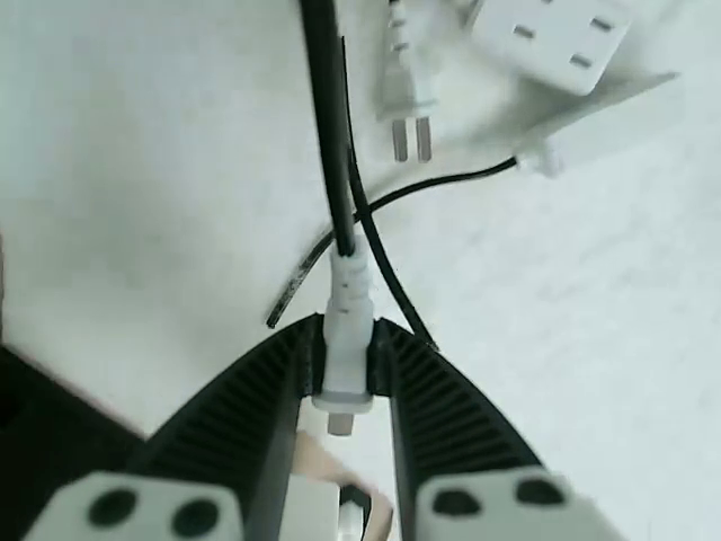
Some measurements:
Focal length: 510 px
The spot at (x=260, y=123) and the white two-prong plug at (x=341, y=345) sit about 110 millimeters from each other.
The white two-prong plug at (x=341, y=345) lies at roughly 128 millimeters from the camera.
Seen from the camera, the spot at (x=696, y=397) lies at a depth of 244 millimeters.
